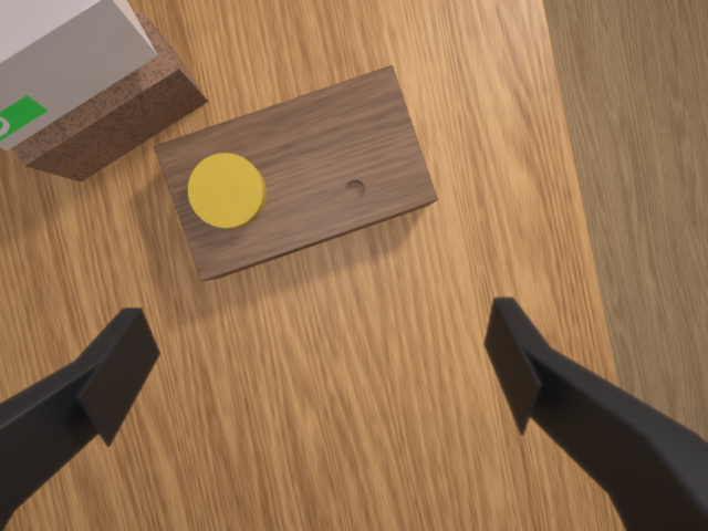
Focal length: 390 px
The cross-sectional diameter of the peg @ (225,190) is 4cm.
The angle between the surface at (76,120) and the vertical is 90°.
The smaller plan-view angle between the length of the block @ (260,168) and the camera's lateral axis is 19°.
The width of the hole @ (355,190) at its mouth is 1cm.
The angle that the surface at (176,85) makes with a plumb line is 0°.
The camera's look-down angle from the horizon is 88°.
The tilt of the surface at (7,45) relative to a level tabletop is 21°.
